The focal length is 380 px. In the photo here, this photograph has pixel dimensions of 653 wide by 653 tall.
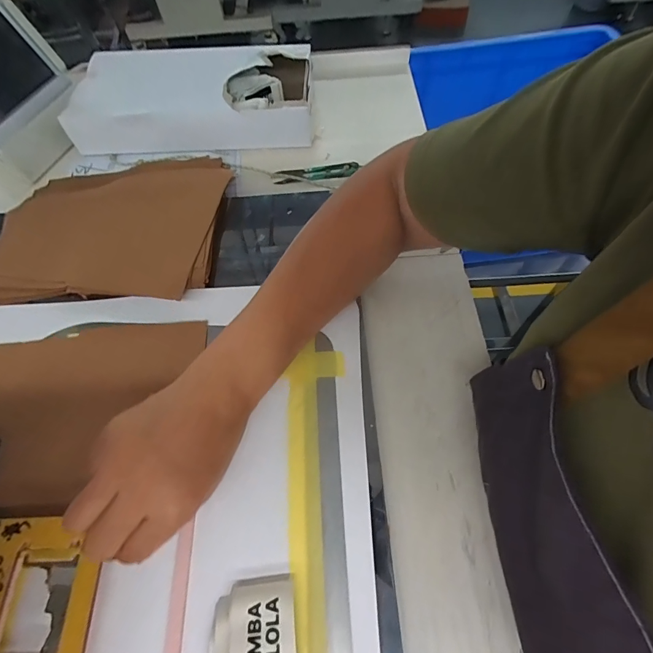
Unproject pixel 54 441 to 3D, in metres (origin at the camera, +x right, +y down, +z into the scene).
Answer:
(-0.221, 0.094, 0.311)

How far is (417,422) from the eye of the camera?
1.087ft

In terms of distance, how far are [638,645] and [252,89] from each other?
0.616m

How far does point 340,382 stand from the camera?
330 mm

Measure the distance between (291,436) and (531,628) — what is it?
0.194 m

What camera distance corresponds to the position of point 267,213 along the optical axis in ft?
1.450

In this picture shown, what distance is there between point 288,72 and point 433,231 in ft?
1.288

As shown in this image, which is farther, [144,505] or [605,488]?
[144,505]

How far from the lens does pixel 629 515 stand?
0.182 metres

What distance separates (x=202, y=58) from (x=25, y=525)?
0.584 metres

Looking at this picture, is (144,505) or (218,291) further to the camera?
(218,291)

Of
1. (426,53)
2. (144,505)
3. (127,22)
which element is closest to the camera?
(144,505)

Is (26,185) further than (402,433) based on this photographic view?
Yes

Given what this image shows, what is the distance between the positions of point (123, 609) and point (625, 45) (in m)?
0.459

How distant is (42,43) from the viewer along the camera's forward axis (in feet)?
1.605

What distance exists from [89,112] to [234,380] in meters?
0.431

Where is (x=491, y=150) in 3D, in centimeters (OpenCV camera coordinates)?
(10.3, -11.0, 23.8)

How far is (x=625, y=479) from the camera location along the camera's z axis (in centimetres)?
18.6

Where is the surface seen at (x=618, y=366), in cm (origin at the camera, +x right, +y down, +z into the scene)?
(14.5, 2.0, 19.0)

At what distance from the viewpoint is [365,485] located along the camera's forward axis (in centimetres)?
29.2

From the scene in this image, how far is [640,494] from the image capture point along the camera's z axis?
0.592ft

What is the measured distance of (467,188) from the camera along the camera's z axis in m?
0.256

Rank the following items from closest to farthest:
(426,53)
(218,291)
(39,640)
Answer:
1. (39,640)
2. (218,291)
3. (426,53)
